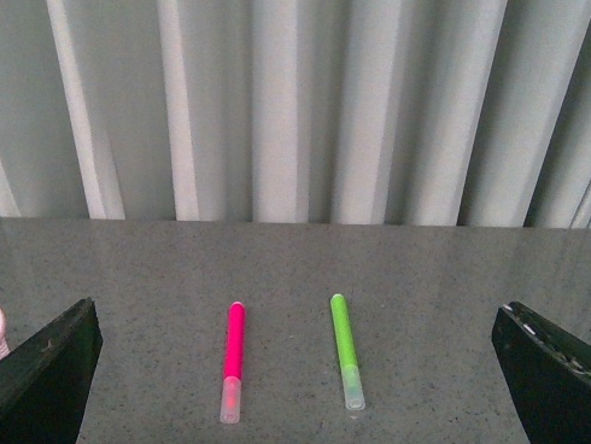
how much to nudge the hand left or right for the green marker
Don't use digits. Eight centimetres to the right
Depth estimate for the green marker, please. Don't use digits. Forty-four centimetres
